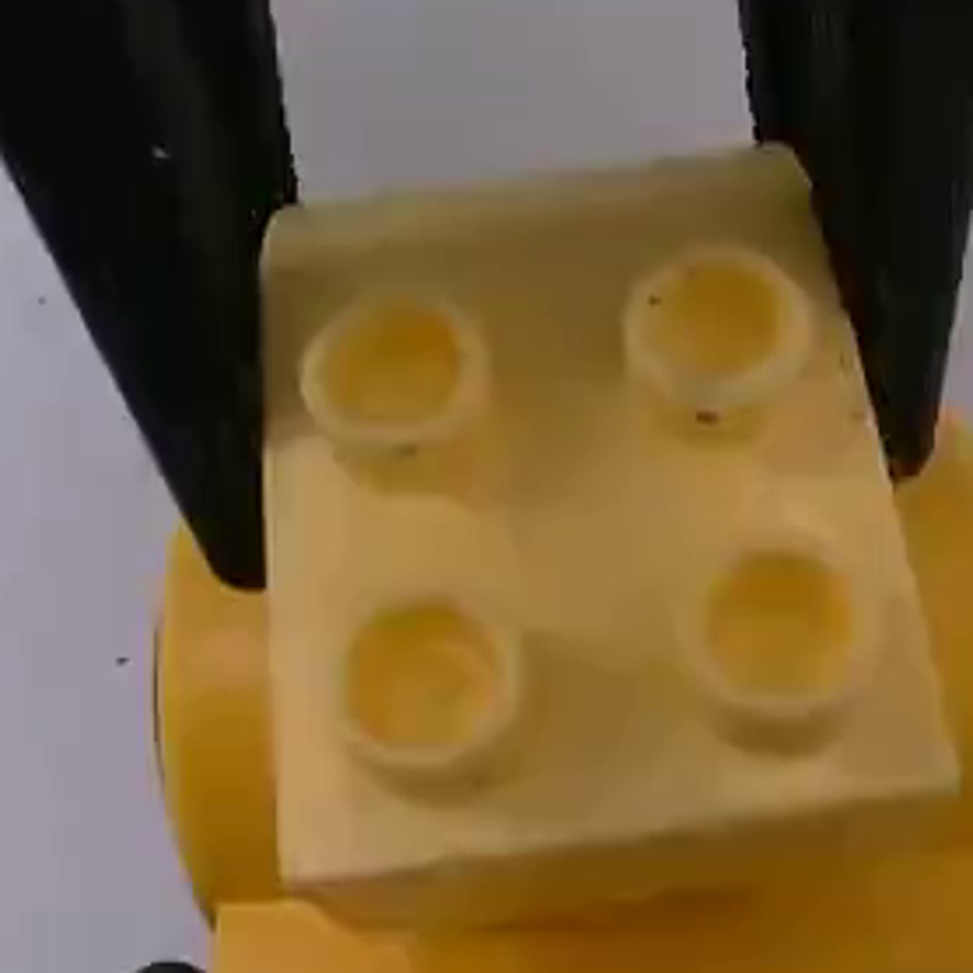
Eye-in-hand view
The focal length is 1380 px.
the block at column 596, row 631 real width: 34 millimeters
